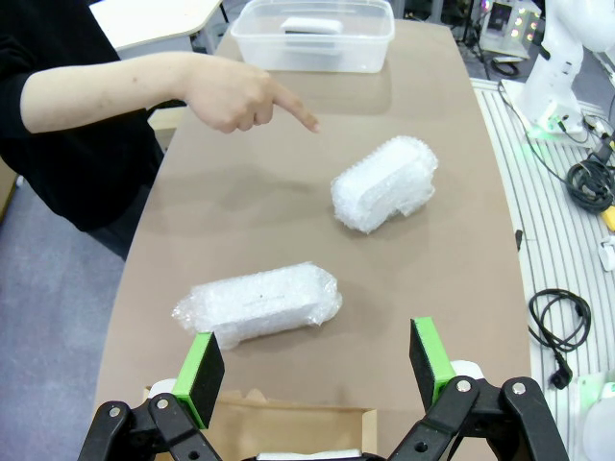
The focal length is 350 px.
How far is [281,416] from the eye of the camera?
382mm

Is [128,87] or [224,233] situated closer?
[128,87]

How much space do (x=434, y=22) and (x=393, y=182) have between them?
247.1 cm

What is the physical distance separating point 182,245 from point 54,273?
5.299 feet

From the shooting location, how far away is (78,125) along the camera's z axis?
366mm

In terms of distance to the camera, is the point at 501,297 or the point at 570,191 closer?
the point at 501,297

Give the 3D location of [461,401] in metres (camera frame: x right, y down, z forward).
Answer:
(0.045, 0.050, 0.090)

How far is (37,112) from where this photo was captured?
331 mm

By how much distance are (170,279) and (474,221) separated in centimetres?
46.2

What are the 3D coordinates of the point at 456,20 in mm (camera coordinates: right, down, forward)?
(1146, -1705, 2211)

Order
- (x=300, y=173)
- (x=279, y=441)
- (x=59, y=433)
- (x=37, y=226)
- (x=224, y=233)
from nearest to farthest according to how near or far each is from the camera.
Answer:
1. (x=279, y=441)
2. (x=224, y=233)
3. (x=300, y=173)
4. (x=59, y=433)
5. (x=37, y=226)

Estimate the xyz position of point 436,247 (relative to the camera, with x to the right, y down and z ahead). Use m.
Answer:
(0.180, 0.015, 0.480)

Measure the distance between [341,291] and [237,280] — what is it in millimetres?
144

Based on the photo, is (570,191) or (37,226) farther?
(37,226)

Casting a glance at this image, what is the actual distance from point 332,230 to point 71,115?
392mm

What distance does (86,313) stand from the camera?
4.758 feet

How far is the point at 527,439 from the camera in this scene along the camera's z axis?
0.072 metres

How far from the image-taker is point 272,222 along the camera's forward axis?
512mm

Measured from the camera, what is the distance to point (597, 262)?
589 millimetres

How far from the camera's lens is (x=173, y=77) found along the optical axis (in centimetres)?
33.9

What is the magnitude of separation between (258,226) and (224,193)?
3.40 inches

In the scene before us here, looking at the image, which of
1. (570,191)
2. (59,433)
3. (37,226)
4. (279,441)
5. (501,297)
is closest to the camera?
(279,441)

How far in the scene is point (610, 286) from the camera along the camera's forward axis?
0.559 meters
